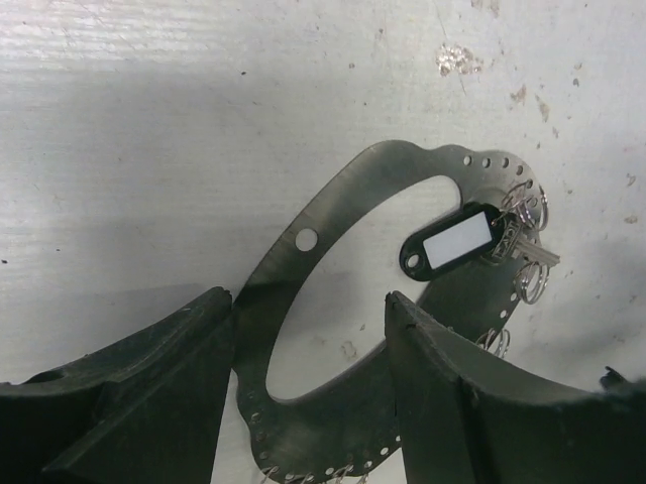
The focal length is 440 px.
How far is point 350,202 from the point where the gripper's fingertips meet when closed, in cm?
4.0

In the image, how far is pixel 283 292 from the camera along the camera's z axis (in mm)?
164

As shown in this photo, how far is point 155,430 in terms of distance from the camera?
0.264 ft

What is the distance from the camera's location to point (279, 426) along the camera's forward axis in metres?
0.181

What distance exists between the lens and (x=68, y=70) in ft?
0.387

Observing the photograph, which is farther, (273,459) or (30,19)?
(273,459)

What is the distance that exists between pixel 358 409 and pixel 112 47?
0.168 meters

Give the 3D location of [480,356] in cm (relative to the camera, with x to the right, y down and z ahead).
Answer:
(3.2, 2.3, 8.8)

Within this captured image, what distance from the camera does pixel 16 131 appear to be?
0.385 feet

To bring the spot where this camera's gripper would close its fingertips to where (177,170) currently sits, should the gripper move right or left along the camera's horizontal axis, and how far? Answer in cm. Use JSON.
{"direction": "left", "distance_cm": 4.0}

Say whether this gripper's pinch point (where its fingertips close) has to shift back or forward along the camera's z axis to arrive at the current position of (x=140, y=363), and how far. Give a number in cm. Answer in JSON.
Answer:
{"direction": "back", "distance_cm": 6.8}

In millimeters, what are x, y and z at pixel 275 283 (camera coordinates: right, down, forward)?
(-18, 16, 162)

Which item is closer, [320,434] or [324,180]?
[324,180]

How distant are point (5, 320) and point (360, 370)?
13.2 centimetres

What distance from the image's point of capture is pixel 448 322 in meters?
0.203

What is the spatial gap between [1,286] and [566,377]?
28.0 centimetres

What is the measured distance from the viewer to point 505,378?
0.243 ft

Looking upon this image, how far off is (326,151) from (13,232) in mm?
99

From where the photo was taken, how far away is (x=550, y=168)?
0.201 m

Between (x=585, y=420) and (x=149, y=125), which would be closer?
(x=585, y=420)

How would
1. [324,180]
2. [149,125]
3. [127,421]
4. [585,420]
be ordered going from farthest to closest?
[324,180]
[149,125]
[127,421]
[585,420]

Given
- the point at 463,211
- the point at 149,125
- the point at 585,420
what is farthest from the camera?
the point at 463,211

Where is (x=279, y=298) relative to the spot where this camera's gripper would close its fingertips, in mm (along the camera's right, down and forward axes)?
(-11, 3, 15)

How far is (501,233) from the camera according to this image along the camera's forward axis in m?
0.194

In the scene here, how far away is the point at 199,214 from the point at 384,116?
2.93 inches

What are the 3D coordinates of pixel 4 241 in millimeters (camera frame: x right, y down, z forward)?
(-91, 0, 124)

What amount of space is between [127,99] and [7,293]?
6.8 centimetres
